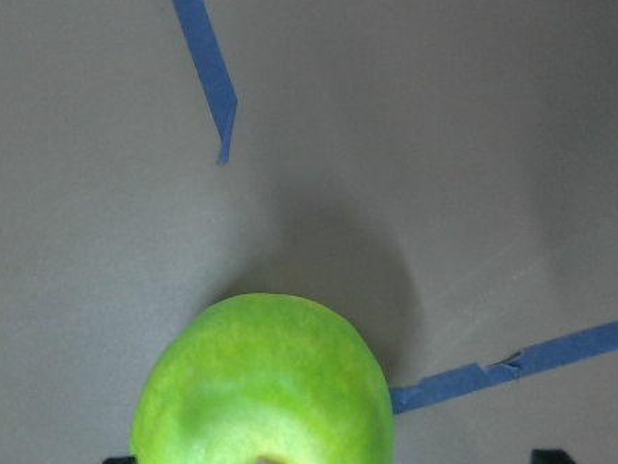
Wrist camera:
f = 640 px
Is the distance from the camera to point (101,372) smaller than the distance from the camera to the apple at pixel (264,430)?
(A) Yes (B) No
B
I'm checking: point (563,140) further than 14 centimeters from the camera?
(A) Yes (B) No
A
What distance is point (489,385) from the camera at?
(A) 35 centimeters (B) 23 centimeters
B
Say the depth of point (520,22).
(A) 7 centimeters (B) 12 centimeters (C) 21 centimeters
C
